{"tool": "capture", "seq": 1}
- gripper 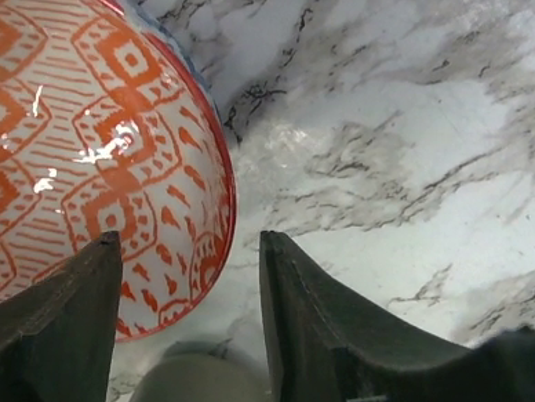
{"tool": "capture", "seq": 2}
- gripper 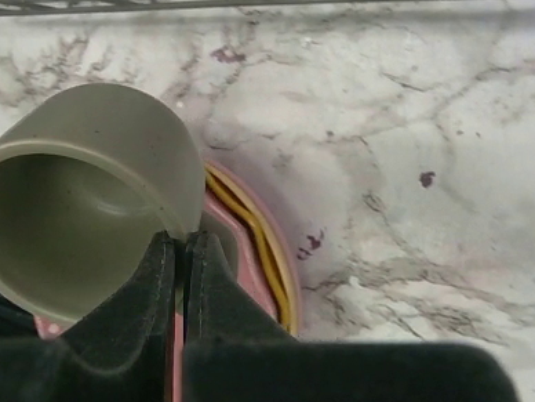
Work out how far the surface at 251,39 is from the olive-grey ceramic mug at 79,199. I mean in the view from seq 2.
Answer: Going straight from the surface at 251,39 to the olive-grey ceramic mug at 79,199 covers 20.0 cm.
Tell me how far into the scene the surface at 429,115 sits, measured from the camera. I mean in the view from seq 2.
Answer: The depth of the surface at 429,115 is 30.1 cm.
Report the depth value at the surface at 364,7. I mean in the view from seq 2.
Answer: The surface at 364,7 has a depth from the camera of 30.6 cm.
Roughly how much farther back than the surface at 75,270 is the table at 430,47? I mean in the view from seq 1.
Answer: The depth of the table at 430,47 minus the depth of the surface at 75,270 comes out to 5.1 cm.
